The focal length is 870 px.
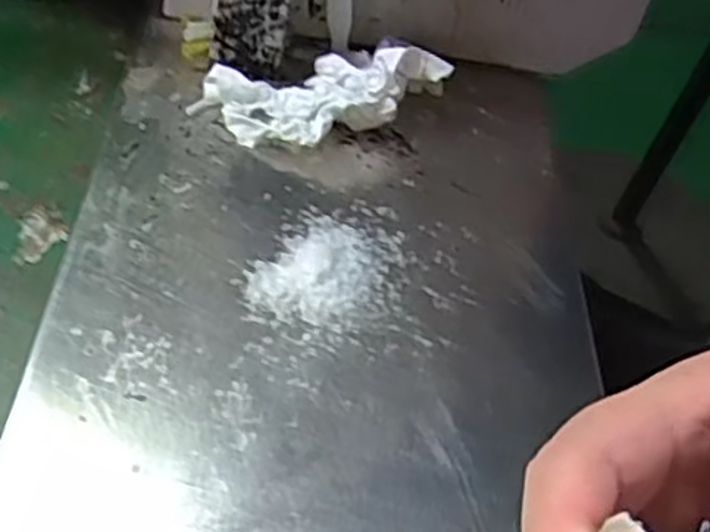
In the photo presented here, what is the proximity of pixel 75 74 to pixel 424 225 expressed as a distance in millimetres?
223

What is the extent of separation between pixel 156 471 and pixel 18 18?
0.32 meters

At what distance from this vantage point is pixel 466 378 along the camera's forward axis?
14.60 inches

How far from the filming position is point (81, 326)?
0.35m

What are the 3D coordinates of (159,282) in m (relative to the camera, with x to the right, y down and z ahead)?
(-0.085, 0.007, 0.374)

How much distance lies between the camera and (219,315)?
0.37 m

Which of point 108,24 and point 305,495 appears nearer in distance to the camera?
point 305,495

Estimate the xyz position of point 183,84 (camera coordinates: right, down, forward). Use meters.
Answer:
(-0.092, -0.097, 0.455)

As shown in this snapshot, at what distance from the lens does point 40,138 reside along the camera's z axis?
450 millimetres

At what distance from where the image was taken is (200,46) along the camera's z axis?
47.4 cm

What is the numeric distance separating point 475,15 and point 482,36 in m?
0.02

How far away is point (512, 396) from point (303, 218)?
124 millimetres

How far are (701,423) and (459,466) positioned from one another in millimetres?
157

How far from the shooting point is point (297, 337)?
367mm

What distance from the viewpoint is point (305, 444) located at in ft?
1.11

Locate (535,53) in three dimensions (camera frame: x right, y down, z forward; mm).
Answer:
(105, -124, 507)

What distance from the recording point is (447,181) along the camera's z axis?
44.4 centimetres

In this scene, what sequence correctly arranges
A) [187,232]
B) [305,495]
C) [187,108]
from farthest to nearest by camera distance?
[187,108] → [187,232] → [305,495]

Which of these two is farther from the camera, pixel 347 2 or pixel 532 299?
pixel 347 2

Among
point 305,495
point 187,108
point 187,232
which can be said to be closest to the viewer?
point 305,495

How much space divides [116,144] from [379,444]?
0.19m

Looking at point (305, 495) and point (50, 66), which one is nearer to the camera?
point (305, 495)

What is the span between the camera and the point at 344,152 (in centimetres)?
45.2
